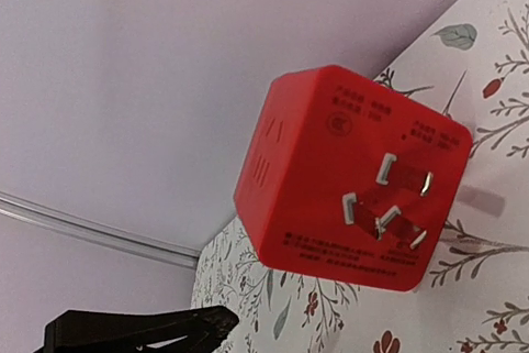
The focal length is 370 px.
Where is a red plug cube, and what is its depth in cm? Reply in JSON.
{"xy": [351, 173], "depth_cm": 10.5}
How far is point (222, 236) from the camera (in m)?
0.458
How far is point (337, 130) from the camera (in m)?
0.100
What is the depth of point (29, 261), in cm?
51.1
